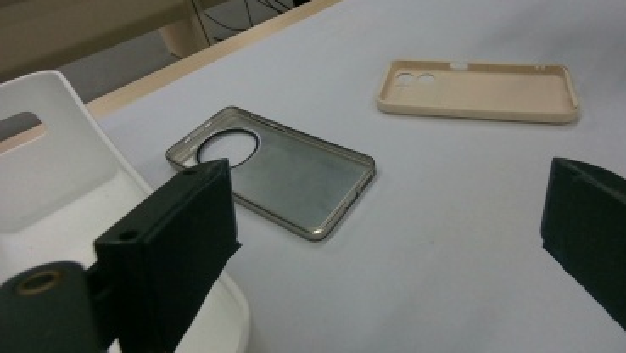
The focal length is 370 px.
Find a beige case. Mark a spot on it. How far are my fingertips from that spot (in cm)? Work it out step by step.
Where the fingertips would meet: pixel (392, 170), depth ~ 11.2 cm
Beige case: pixel (445, 89), depth ~ 35.1 cm
Ahead = object depth - fingertip depth = 35.1 - 11.2 = 23.9 cm
Right of the fingertips ~ 7.3 cm
Down from the fingertips ~ -6.4 cm
Straight-line distance = sqrt(ahead**2 + right**2 + down**2) = sqrt(23.9**2 + 7.3**2 + (-6.4)**2) = 25.8 cm
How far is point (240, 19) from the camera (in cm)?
225.1
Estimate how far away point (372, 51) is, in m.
0.426
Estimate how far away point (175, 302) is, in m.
0.067
